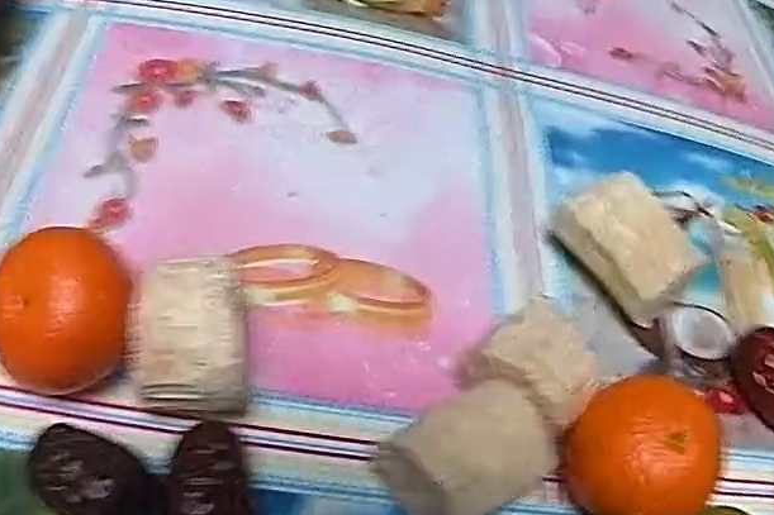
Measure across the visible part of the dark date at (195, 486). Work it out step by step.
True size ≈ 1.6 cm
Edge pixels: (166, 486), (250, 486)
Apparent size = 250 − 166 = 84 px
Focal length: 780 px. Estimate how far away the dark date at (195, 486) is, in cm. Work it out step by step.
Distance = focal length × true size / apparent size = 780 × 1.6 / 84 = 14.9 cm
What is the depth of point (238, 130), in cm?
21.8
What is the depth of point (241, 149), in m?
0.213
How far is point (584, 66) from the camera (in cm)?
28.1
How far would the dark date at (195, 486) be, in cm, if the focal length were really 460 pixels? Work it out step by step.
Distance = focal length × true size / apparent size = 460 × 1.6 / 84 = 8.8 cm
